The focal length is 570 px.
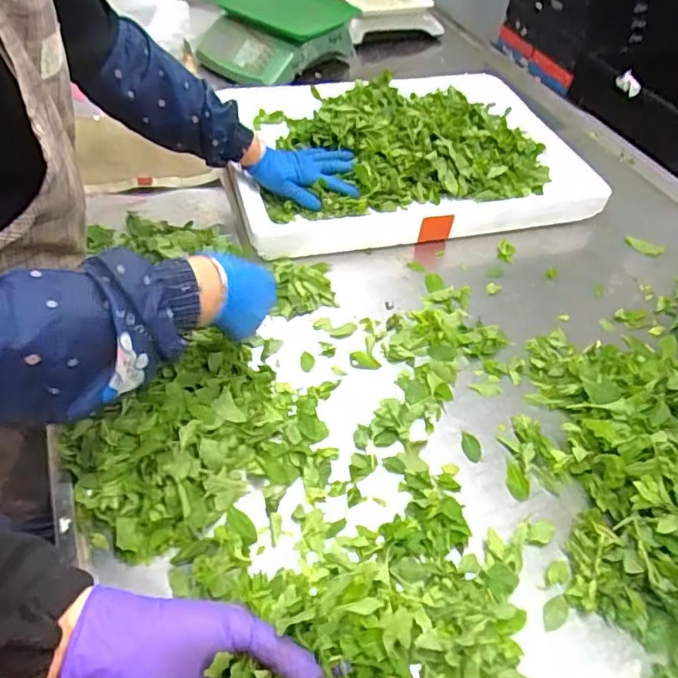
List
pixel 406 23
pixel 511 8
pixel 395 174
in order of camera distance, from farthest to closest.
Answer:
pixel 511 8 > pixel 406 23 > pixel 395 174

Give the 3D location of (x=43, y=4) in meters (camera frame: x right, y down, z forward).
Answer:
(-0.256, -0.289, 0.494)

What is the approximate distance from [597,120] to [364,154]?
45.78 inches

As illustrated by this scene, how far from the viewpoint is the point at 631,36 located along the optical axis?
1.72 metres

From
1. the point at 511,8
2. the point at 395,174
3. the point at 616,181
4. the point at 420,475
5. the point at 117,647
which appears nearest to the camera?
the point at 117,647

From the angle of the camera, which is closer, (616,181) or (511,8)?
(616,181)

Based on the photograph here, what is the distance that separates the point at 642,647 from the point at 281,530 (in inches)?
13.85

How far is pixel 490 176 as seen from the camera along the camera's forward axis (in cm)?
95.6

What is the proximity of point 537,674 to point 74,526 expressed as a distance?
1.465ft

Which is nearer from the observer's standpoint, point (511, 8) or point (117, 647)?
point (117, 647)

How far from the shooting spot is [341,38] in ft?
4.31

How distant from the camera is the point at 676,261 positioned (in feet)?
3.00

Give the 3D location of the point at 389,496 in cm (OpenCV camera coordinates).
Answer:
(5.3, 16.7, 60.6)

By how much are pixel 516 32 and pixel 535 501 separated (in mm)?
1891

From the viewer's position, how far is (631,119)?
160.6 cm

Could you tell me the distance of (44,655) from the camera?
32.2cm

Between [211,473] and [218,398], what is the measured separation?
82 millimetres

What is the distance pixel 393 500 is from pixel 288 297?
0.32m

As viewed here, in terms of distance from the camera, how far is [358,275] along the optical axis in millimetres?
852

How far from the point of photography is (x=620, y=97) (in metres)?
1.64

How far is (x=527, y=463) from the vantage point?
641 millimetres

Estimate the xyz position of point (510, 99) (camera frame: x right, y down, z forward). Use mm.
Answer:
(340, -476, 1133)

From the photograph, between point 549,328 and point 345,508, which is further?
point 549,328
